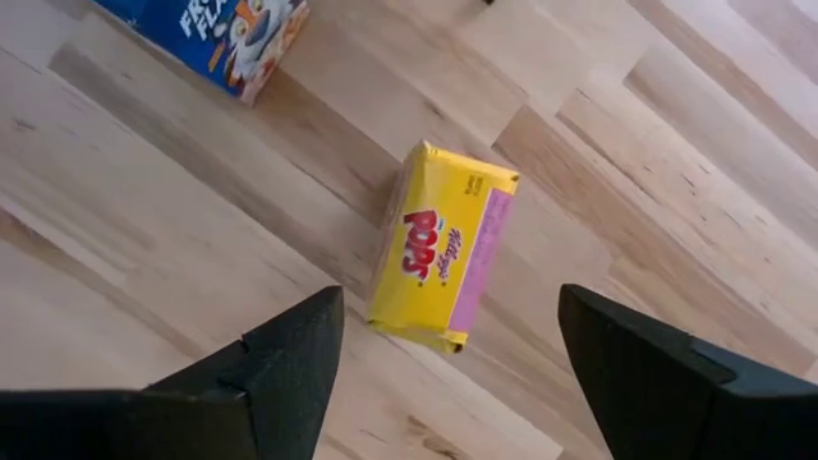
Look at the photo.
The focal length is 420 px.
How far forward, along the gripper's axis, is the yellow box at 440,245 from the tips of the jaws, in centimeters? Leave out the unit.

4.3

